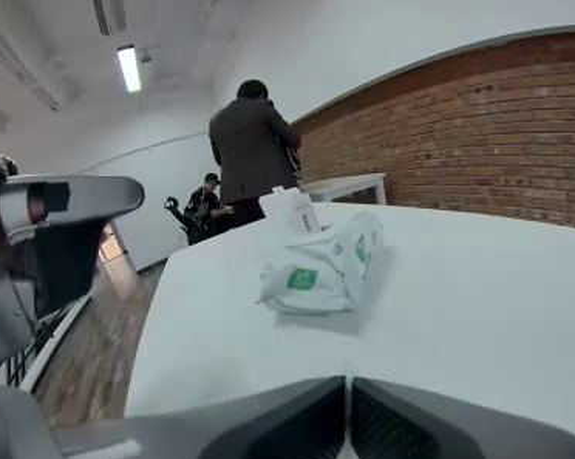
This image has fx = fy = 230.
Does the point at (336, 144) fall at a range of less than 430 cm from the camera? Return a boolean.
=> True
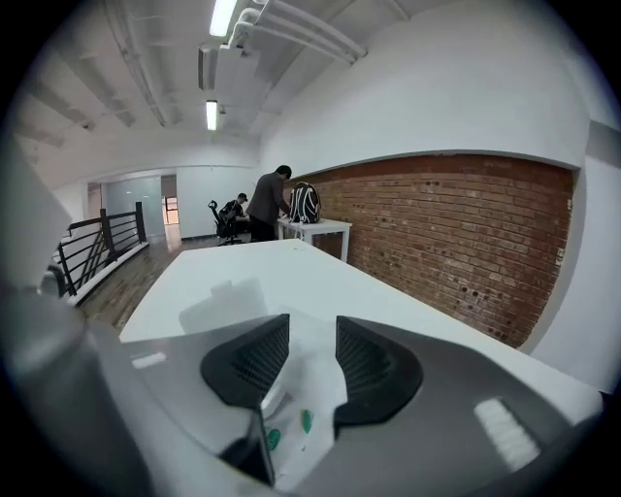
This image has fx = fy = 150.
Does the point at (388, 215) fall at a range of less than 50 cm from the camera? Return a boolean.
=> False
